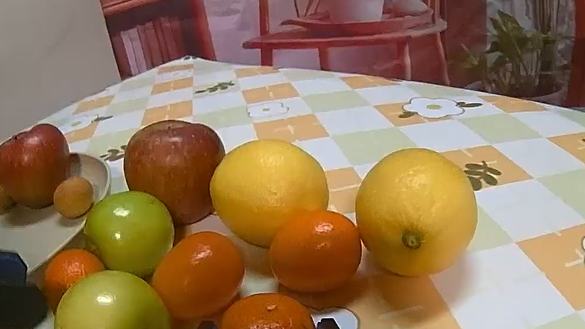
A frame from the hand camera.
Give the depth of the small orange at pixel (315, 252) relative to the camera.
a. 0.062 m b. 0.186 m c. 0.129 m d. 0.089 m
b.
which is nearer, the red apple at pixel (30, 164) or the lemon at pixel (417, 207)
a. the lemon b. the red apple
a.
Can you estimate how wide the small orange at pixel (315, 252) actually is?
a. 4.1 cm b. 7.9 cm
a.
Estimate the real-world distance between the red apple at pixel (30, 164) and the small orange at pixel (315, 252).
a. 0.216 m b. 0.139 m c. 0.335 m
a.
